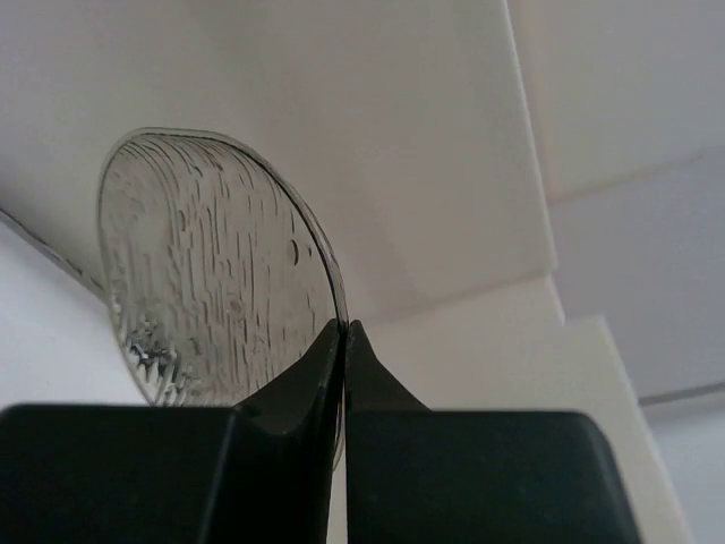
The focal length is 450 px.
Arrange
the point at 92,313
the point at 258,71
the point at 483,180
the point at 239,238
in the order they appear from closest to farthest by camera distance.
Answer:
the point at 239,238, the point at 258,71, the point at 483,180, the point at 92,313

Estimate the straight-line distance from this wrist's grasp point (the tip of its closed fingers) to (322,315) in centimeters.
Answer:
2.1

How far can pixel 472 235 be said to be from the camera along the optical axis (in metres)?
0.513

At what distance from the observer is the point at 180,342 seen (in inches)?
7.67

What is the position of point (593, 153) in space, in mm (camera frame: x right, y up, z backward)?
(323, 176, -618)

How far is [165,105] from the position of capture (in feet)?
1.325

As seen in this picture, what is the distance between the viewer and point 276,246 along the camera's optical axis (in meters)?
0.171

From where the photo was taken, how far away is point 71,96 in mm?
398

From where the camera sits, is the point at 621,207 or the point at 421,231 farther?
the point at 621,207

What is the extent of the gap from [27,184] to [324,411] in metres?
0.541

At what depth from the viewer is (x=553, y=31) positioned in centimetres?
50.0

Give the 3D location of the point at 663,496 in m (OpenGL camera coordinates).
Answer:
(0.262, -0.190, -0.382)

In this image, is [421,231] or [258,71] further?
[421,231]

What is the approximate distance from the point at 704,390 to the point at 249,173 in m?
1.131

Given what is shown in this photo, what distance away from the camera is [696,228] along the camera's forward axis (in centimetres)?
70.7

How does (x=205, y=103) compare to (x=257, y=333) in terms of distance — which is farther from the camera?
(x=205, y=103)

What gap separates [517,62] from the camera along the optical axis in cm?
37.9

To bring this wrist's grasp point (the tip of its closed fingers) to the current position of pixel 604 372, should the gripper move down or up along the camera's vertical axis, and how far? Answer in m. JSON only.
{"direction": "down", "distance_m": 0.082}

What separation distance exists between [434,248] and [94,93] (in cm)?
37.7

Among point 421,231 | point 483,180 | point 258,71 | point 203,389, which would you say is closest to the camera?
point 203,389

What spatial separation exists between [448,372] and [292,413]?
1.591ft

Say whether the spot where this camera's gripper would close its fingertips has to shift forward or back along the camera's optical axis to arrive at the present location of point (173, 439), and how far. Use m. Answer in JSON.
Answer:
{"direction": "back", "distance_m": 0.118}

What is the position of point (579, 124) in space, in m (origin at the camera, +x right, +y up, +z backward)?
(0.289, 0.206, -0.586)

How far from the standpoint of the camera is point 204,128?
419 millimetres

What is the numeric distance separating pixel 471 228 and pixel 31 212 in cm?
49.9

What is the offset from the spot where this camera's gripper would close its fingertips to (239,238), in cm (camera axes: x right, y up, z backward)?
(-4.2, 3.2, -2.6)

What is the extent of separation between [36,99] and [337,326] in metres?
0.433
